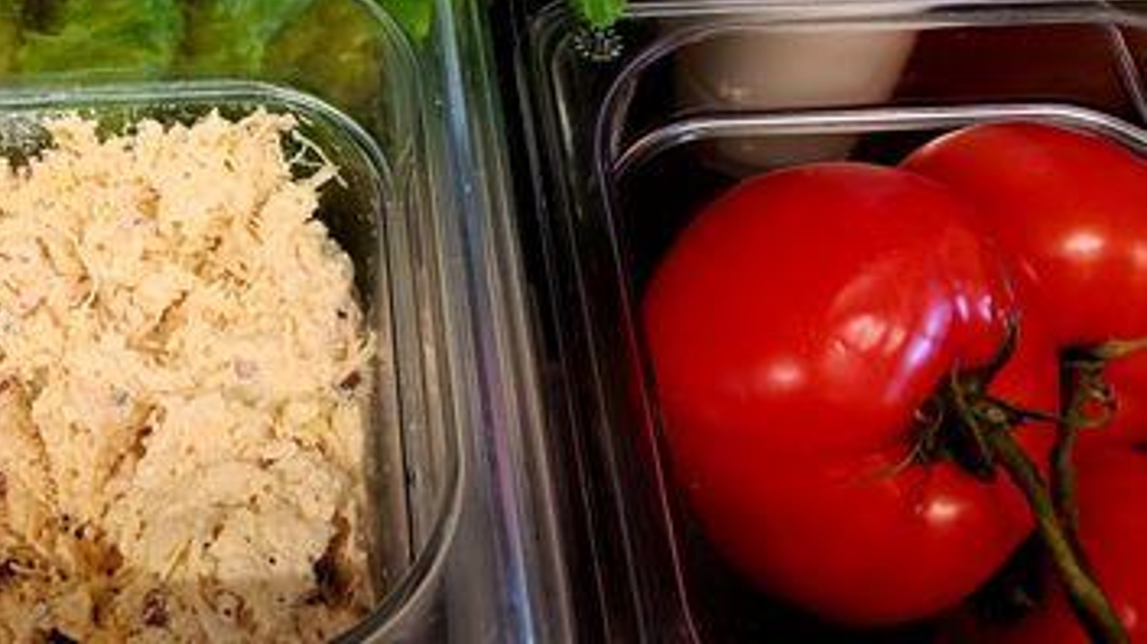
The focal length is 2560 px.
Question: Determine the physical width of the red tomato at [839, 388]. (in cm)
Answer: 7.8

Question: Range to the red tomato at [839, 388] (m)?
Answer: 0.424

